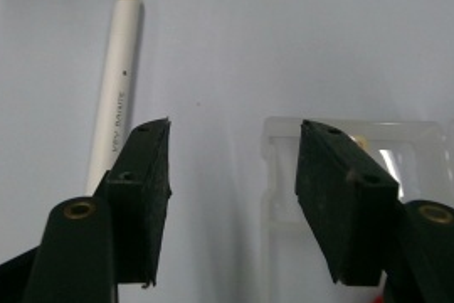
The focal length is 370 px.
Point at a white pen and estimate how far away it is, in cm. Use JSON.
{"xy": [115, 95], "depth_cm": 16.6}
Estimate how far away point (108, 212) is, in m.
0.068
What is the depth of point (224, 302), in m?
0.144
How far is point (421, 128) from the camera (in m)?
0.165
